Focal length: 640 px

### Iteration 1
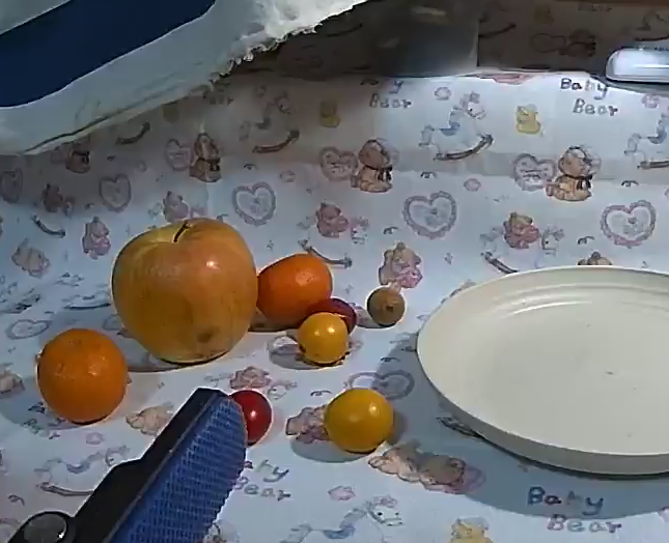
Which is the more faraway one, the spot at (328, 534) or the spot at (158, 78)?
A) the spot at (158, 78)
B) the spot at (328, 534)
A
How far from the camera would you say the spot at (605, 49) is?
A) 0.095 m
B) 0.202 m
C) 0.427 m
C

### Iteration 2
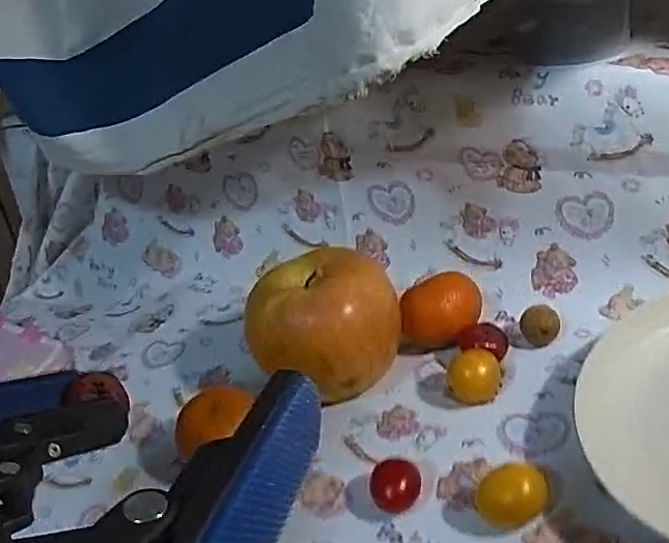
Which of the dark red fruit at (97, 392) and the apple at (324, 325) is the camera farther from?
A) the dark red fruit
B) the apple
B
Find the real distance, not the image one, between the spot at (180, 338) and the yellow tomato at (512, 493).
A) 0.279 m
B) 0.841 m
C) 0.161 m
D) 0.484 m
A

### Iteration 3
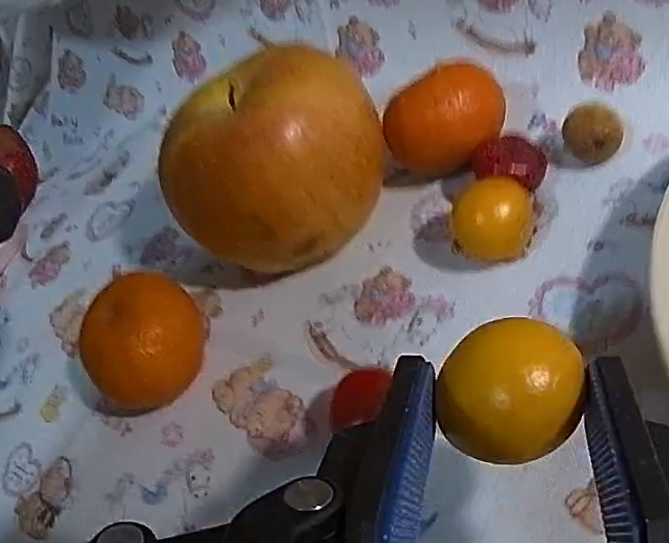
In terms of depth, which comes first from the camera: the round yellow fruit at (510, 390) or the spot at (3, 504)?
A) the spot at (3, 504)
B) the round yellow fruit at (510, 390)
B
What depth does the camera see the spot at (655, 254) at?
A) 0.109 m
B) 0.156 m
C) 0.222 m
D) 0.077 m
B
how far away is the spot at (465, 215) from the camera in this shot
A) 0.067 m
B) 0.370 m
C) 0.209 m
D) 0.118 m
C
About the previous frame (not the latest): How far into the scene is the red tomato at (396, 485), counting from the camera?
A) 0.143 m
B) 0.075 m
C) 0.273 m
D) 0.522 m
C
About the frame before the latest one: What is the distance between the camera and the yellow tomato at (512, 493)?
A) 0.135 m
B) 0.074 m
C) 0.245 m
C

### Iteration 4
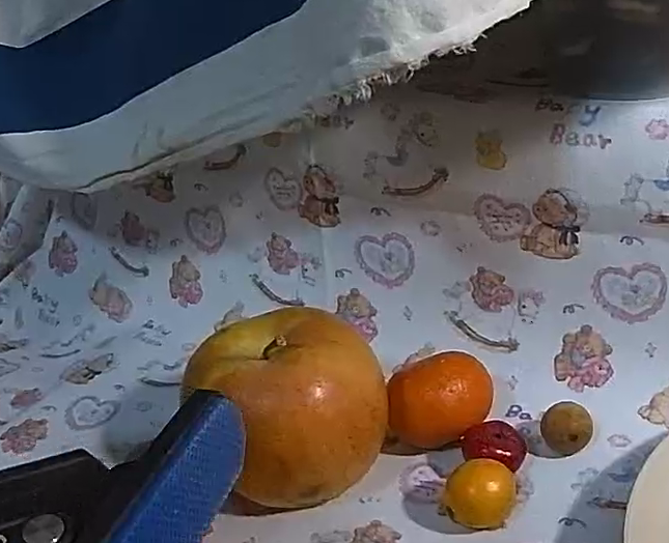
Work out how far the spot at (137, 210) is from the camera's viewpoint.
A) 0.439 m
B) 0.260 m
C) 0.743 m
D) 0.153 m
A
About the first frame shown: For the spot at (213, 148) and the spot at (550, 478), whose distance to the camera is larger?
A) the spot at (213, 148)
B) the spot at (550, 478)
A
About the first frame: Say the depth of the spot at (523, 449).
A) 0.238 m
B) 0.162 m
A
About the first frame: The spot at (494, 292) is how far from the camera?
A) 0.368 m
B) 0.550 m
A
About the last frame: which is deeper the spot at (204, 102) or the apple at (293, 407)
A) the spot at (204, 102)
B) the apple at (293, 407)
A
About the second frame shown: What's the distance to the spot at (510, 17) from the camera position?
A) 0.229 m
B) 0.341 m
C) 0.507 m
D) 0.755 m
B
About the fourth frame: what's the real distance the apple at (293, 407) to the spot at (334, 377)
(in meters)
0.020 m.
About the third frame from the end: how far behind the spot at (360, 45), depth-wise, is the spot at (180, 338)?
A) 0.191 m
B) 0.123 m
A
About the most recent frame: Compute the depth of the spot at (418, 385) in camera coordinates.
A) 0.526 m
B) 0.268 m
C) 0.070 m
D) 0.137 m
B
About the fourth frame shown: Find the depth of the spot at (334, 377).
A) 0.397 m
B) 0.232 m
B
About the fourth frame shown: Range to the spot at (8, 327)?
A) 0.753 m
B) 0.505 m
B
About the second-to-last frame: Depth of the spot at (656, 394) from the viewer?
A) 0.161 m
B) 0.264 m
A
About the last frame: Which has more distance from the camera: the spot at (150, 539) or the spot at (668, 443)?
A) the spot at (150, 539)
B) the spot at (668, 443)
B
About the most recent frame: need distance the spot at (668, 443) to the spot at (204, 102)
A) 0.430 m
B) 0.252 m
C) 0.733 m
B
